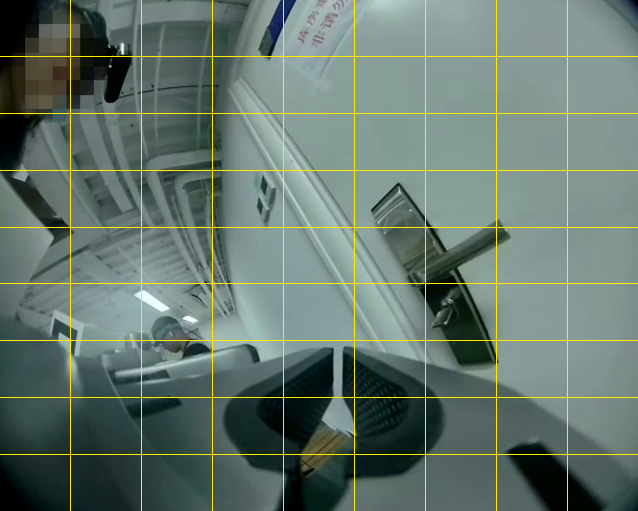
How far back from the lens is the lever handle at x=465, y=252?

about 5.5 inches

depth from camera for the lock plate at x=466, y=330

about 7.7 inches

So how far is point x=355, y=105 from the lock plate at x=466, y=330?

about 16.2 inches

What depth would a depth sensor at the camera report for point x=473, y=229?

about 6.7 inches

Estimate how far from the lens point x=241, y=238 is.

about 45.8 inches

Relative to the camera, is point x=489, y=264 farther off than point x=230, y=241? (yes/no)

no

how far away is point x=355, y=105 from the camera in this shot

about 9.5 inches

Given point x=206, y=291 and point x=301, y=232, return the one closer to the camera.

point x=301, y=232

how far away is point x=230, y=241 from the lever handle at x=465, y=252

about 67.1 inches

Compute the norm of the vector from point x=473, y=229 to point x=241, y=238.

about 48.8 inches

